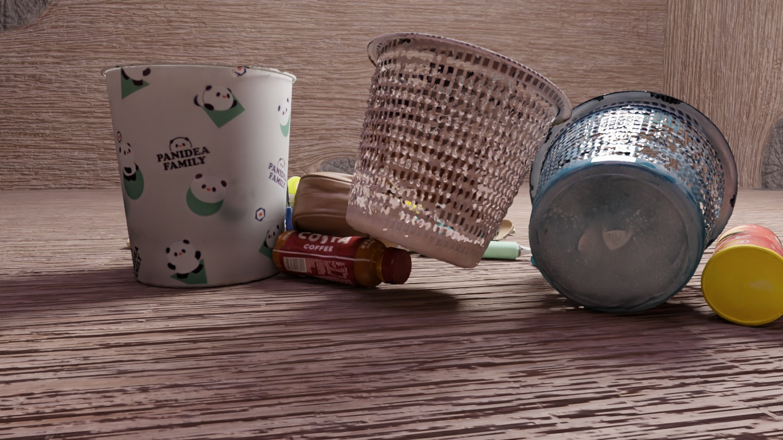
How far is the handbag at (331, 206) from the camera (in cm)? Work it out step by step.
Endpoints: (300, 179), (366, 235)
Physical size ≈ 11.9 cm
Apparent size = sqrt((366 - 300)^2 + (235 - 179)^2) = 87 px
Focal length ≈ 560 px
Distance from the camera = focal length * physical size / apparent size = 560 * 11.9 / 87 = 76.6 cm
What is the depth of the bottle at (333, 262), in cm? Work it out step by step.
Endpoints: (273, 249), (411, 269)
Physical size ≈ 16.5 cm
Apparent size = sqrt((411 - 273)^2 + (269 - 249)^2) = 139 px
Distance from the camera = focal length * physical size / apparent size = 560 * 16.5 / 139 = 66.5 cm
